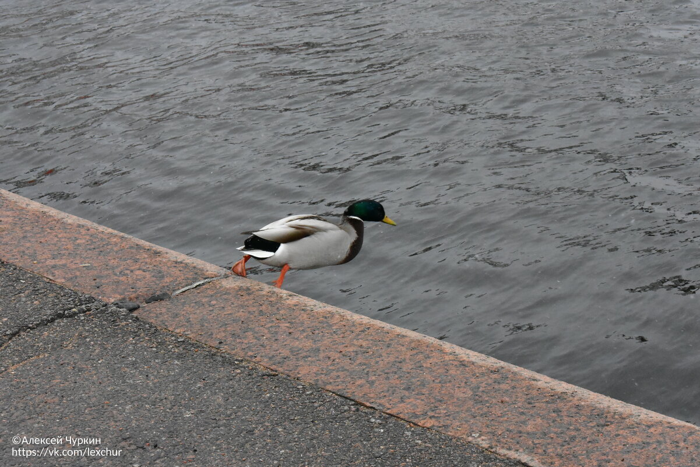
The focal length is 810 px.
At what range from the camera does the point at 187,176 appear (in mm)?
7633

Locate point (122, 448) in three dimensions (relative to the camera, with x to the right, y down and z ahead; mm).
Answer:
(-765, 722, 2713)

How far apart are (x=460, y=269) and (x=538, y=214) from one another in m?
1.08

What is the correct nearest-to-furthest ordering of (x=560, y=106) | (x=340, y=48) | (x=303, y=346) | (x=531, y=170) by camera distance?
(x=303, y=346)
(x=531, y=170)
(x=560, y=106)
(x=340, y=48)

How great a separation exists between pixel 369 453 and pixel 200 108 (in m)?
7.25

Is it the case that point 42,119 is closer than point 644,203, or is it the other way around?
point 644,203

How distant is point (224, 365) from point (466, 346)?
81.4 inches

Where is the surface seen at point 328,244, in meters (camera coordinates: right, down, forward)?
(-0.14, 0.07, 5.10)

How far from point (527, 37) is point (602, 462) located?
8.74 metres

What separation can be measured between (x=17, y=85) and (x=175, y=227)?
209 inches

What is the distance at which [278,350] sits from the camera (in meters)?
3.33

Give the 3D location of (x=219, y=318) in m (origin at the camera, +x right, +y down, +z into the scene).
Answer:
(-0.58, 0.38, 3.60)

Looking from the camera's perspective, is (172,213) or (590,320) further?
(172,213)

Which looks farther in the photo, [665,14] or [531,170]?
[665,14]

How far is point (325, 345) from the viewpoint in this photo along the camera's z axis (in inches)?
133

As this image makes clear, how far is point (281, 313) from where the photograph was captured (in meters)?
3.65

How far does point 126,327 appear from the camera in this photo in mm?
3494

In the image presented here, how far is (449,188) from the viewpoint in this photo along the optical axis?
7.10 metres

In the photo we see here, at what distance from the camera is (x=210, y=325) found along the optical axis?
3.52 metres

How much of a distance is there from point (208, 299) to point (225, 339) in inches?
16.1

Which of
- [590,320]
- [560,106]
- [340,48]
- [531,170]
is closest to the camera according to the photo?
[590,320]

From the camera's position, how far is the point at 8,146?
8.67 metres

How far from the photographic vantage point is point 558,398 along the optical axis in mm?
2994
